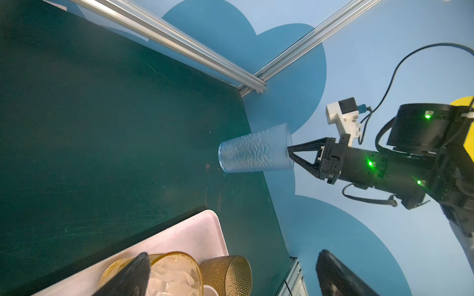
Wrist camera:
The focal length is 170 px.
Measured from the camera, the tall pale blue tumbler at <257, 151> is 33 centimetres away.
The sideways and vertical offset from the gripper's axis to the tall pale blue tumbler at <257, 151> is 5 centimetres right and 5 centimetres down.
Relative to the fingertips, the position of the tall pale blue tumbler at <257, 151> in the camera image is higher.
